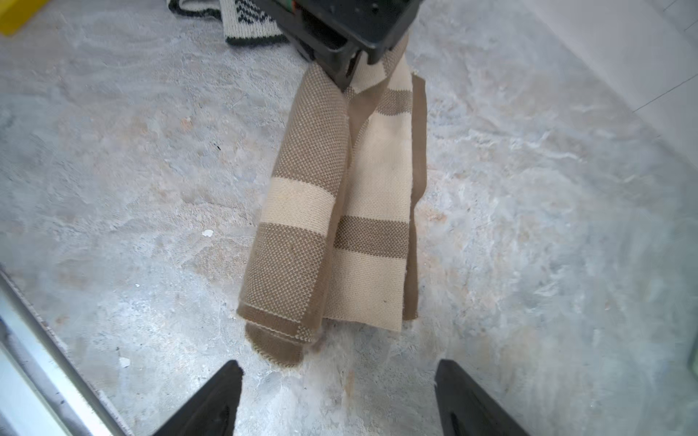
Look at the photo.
Check whether the end effector's approach axis comes within 2cm of the tan scarf at (x=360, y=162). Answer yes or no.
=> no
How far does the black-and-white knitted cloth at (x=248, y=24) sit to either side of the jaws in cm?
=> left: 10.9cm
how far forward must the claw go to be level with the tan scarf at (x=360, y=162)
Use cm.
=> 19.9cm
Is the black-and-white knitted cloth at (x=248, y=24) beyond where the jaws end up after a 65cm advance along their pointing direction? Answer yes or no.
=> no
Quick one: in the hand's frame, is the black-and-white knitted cloth at (x=248, y=24) up or down from the tool line, and how far in cm?
=> up: 15.3cm
